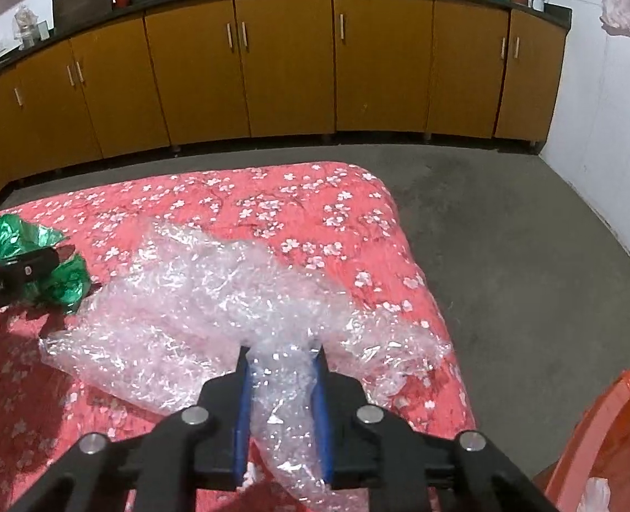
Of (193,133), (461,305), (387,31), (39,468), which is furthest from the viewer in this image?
(193,133)

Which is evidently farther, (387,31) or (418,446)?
(387,31)

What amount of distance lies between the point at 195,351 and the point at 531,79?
5.618 ft

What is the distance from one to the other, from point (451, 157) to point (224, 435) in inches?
59.57

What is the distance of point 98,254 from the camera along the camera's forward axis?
0.20m

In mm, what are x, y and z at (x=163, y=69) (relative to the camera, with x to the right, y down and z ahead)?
(-591, -765, 1116)

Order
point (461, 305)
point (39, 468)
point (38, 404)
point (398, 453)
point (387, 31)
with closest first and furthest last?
point (398, 453) → point (39, 468) → point (38, 404) → point (461, 305) → point (387, 31)

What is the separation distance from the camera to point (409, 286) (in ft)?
0.59

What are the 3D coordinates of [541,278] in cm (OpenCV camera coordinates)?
(68.5, 6.0, 85.2)

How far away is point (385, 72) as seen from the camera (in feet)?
3.96

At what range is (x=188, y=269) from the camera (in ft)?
0.46

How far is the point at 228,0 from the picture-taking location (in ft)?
3.17

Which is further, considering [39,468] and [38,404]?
[38,404]

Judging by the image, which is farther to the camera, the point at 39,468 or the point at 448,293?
the point at 448,293

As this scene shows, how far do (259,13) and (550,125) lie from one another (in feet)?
4.74

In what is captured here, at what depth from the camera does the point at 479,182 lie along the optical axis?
48.15 inches

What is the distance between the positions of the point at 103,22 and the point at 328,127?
1.07 m

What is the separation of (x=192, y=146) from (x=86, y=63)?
656mm

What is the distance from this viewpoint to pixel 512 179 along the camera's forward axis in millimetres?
1257

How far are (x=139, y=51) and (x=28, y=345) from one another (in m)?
1.36

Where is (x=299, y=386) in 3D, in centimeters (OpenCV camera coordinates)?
(-0.4, 4.0, 10.0)

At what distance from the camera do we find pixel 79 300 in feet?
0.55

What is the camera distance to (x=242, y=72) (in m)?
1.18
